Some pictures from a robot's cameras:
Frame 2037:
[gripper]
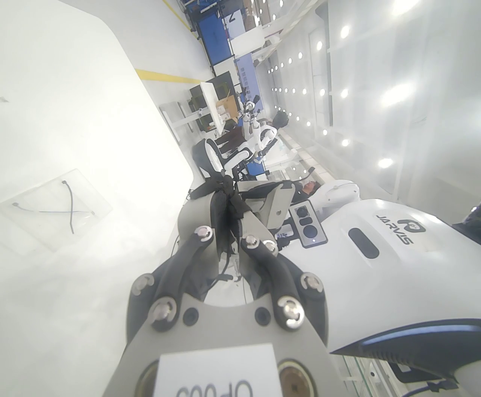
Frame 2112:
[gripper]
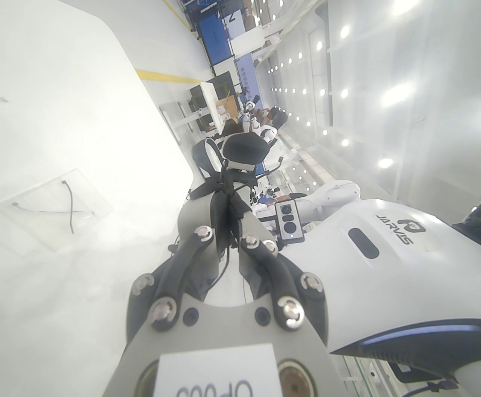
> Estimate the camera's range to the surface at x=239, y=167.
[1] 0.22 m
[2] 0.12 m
1
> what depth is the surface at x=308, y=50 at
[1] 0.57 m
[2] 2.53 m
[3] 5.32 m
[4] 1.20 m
3
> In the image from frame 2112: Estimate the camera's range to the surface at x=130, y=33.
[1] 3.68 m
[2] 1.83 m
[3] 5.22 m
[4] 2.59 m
2
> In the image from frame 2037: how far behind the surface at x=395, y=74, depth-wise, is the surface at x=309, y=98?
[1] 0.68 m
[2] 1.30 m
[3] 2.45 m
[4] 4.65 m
3
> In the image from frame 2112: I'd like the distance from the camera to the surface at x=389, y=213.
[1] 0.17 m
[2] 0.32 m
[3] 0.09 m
2
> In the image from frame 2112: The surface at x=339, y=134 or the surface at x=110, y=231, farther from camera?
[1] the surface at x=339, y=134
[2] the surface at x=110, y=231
1
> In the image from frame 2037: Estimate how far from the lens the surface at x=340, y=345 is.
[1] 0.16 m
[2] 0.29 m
2
